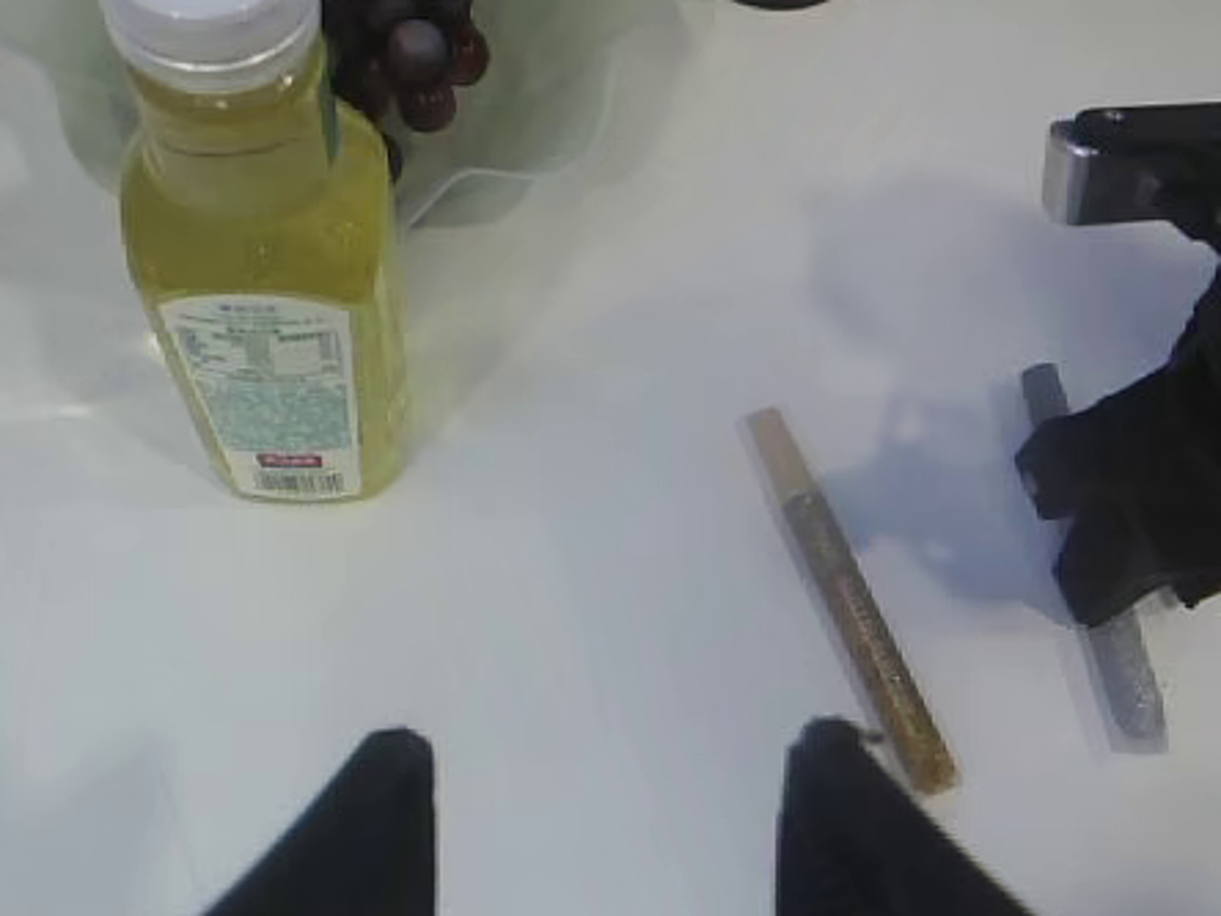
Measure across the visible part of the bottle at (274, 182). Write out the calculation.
True span ≈ 6.0 cm
Edges: (122, 198), (387, 172)
Span in pixels = sqrt((387 - 122)^2 + (198 - 172)^2) = 266 px
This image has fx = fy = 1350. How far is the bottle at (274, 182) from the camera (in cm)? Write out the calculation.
Depth = focal length * true span / span in pixels = 1350 * 6.0 / 266 = 30.5 cm
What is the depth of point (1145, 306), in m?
0.479
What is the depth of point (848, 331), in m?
0.465
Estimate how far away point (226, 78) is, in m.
0.259
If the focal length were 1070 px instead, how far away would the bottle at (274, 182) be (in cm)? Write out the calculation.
Depth = focal length * true span / span in pixels = 1070 * 6.0 / 266 = 24.1 cm
